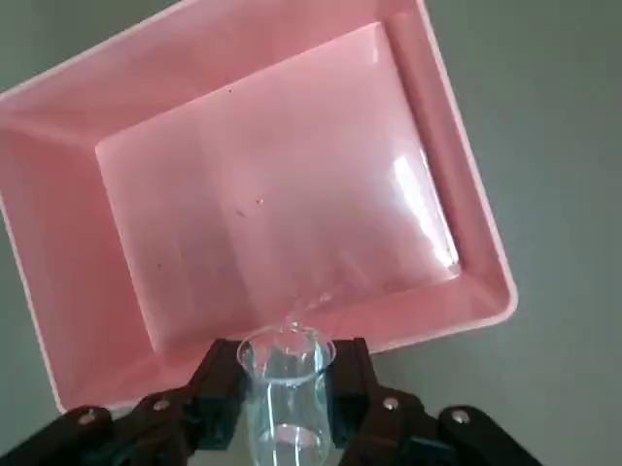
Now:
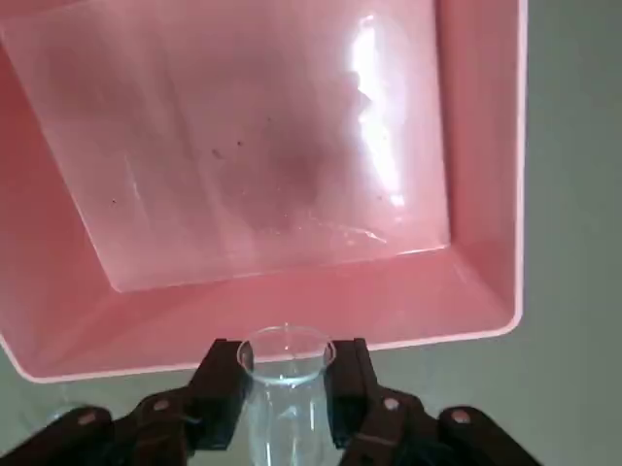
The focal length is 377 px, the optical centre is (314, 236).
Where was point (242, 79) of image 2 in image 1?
[258, 151]
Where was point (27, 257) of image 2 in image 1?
[84, 305]
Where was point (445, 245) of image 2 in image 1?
[458, 274]
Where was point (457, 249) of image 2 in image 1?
[468, 273]
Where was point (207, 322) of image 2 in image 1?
hidden
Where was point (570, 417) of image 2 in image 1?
out of view
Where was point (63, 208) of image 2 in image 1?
[120, 273]
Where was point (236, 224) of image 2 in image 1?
[259, 275]
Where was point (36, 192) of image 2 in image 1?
[100, 256]
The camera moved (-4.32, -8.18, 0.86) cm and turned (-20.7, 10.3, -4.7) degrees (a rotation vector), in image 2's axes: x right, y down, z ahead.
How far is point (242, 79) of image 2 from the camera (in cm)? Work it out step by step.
Match in image 1: (258, 151)
Lens distortion: small
Without the rotation = (258, 151) rotated by (20.7, -10.3, 4.7) degrees = (184, -31)
Parallax in y = -31 − 79 = -110 px
Pixels from centre = -31 − 236 = -267 px
Depth = (focal length × move down − pixels from centre × move ahead) ÷ parallax = (377 × (-8.18) − (-267) × 0.86) ÷ (-110) = (-3083.86 − (-229.62)) ÷ (-110) = -2854.24 ÷ (-110) = 25.9 cm
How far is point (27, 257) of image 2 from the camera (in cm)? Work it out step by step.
Match in image 1: (84, 305)
Lens distortion: small
Without the rotation = (84, 305) rotated by (20.7, -10.3, 4.7) degrees = (-25, 142)
Parallax in y = 142 − 257 = -115 px
Pixels from centre = 142 − 236 = -94 px
Depth = (focal length × move down − pixels from centre × move ahead) ÷ parallax = (377 × (-8.18) − (-94) × 0.86) ÷ (-115) = (-3083.86 − (-80.84)) ÷ (-115) = -3003.02 ÷ (-115) = 26.1 cm
